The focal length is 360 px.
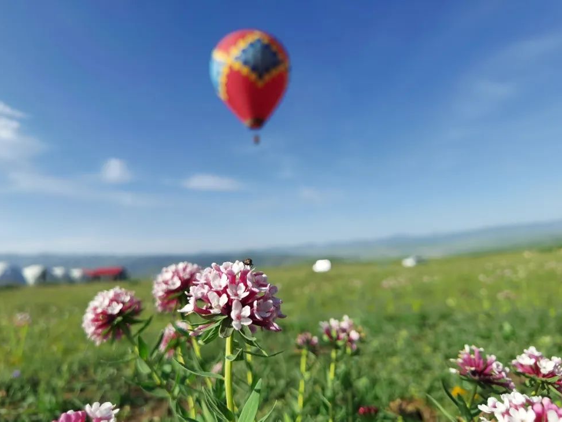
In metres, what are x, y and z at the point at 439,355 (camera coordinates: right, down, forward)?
(2.17, 1.97, 4.99)

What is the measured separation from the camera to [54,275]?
47.4 metres

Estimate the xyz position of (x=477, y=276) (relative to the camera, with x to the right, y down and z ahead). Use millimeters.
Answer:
(6410, 2132, 11907)

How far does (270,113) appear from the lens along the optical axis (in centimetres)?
2197

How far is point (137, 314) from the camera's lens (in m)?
2.55

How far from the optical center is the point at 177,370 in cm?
211

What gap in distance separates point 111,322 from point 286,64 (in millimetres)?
21102

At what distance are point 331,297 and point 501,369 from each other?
8775 millimetres

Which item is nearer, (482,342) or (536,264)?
(482,342)

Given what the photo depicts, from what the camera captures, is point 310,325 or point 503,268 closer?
point 310,325

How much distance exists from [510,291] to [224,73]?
1700 centimetres

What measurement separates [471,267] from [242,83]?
14.4 m

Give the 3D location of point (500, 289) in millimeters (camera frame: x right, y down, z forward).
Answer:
(5648, 2008, 9398)

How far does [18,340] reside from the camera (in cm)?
659

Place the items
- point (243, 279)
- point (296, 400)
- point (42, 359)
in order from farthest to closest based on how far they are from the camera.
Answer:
point (42, 359) > point (296, 400) > point (243, 279)

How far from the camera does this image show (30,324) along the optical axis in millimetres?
8253

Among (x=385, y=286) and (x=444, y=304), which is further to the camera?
(x=385, y=286)

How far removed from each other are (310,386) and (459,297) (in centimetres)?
683

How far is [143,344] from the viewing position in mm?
2205

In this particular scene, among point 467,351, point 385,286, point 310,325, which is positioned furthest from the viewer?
point 385,286

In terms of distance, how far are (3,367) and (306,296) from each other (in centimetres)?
803

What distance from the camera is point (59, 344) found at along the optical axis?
6.03 m

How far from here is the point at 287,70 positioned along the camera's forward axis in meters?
21.6
